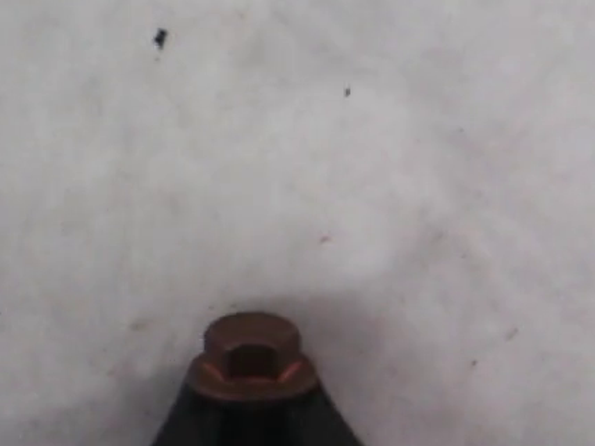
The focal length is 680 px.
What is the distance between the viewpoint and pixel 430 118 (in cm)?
10.6

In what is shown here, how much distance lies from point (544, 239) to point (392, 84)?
1.40 inches

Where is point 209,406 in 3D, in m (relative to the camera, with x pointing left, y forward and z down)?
(0.013, 0.100, 0.027)

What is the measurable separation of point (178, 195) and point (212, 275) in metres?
0.014

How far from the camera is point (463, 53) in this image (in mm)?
104

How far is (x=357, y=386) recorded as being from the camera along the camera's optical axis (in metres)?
0.113

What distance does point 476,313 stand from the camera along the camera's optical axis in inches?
4.48

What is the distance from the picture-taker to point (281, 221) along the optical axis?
0.106 meters

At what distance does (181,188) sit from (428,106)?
0.040 metres

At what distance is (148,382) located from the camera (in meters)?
0.108

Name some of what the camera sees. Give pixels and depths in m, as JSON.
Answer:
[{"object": "bolt", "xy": [252, 356], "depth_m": 0.101}]

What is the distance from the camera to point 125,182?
101 mm

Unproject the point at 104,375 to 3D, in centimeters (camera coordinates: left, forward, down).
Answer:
(3.1, 10.6, 2.4)

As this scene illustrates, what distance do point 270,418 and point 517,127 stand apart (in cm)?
5.8

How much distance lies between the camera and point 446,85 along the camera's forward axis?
105 mm
